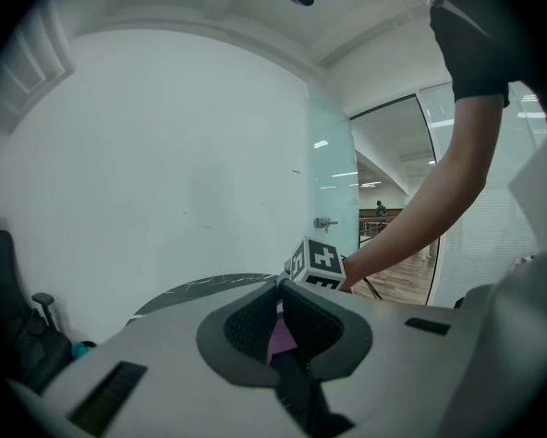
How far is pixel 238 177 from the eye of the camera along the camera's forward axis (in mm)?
806

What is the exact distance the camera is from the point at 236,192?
2.631ft

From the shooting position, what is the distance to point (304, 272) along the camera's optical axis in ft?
0.565

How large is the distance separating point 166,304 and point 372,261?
69.1cm

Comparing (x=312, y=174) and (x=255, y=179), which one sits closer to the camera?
(x=255, y=179)

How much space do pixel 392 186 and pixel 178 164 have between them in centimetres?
556.5

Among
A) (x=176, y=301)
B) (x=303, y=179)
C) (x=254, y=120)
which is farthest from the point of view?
(x=303, y=179)

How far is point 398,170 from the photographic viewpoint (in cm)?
315.8

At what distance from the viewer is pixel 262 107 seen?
2.800 feet

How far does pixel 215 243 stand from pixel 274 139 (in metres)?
0.805

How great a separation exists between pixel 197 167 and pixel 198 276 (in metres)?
0.591

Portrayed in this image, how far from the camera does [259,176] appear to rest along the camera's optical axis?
2.867ft

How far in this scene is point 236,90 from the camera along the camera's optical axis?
73.5 cm

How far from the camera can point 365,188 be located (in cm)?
425.7

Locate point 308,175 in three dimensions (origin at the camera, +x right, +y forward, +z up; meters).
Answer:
(0.282, 1.088, 0.360)

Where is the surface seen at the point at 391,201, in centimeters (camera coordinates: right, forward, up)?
(397.6, 382.0, 56.4)

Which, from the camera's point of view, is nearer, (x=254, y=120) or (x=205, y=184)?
(x=205, y=184)

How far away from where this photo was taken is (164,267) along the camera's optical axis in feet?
1.963

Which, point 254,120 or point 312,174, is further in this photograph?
point 312,174

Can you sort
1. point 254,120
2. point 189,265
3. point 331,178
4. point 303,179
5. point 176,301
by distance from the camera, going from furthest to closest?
point 331,178 → point 303,179 → point 254,120 → point 189,265 → point 176,301

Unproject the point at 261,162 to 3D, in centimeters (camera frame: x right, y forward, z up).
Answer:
(-8.4, 87.6, 37.4)

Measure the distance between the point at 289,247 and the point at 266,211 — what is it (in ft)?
1.064

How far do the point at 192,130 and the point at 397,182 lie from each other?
16.178ft
